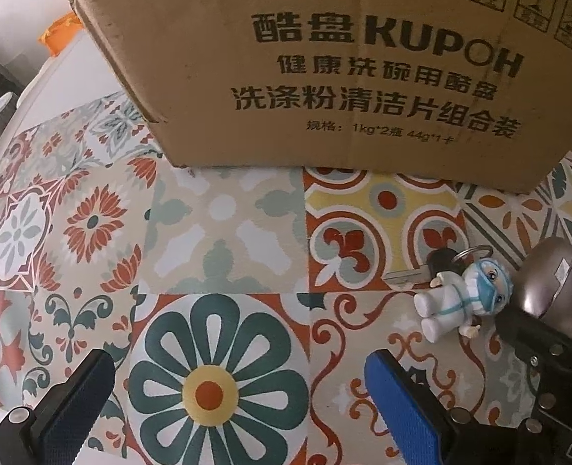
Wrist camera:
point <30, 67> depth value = 1084 millimetres
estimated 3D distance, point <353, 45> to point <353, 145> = 59 millimetres
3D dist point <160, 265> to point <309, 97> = 114 millimetres
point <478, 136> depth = 121 millimetres
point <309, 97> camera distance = 120 millimetres
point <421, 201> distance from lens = 159 millimetres
